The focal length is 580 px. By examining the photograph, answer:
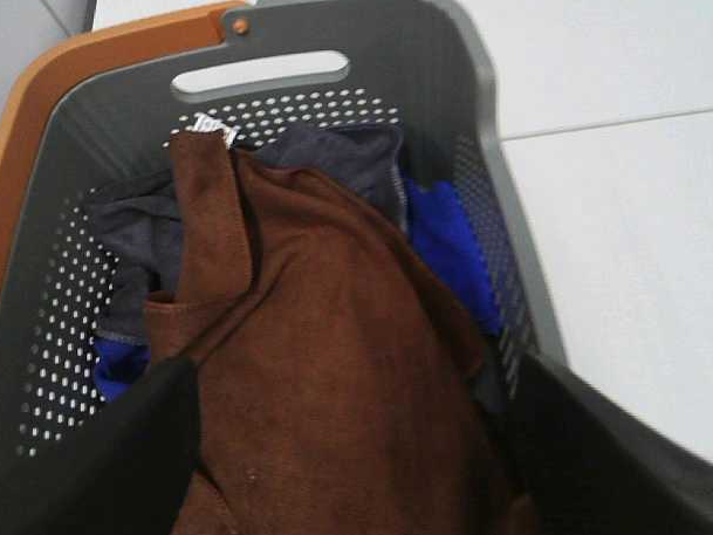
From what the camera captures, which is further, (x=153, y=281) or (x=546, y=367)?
(x=153, y=281)

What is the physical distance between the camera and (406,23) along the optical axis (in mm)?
336

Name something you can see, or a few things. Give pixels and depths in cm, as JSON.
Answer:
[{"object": "basket", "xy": [451, 96], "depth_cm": 34.4}, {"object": "brown towel", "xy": [323, 378], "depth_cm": 33.0}]

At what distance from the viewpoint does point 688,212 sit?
0.446m

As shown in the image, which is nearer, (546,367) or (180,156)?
(546,367)

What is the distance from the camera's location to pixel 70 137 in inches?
14.20

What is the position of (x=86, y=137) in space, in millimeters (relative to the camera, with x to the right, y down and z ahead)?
(-174, -84, 371)

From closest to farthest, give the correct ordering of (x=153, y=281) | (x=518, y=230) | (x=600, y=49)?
(x=518, y=230)
(x=153, y=281)
(x=600, y=49)

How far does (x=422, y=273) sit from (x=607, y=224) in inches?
7.11

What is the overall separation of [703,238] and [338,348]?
0.964 feet

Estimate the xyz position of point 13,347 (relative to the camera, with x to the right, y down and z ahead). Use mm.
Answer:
(-173, 40, 296)

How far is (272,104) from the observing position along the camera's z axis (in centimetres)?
39.9

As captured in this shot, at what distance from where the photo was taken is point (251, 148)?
0.412 meters

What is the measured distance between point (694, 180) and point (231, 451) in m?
0.399

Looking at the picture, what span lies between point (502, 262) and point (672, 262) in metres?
0.202

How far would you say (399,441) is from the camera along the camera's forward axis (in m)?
0.313

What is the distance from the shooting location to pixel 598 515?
3.45 inches

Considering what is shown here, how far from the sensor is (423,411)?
0.324 m
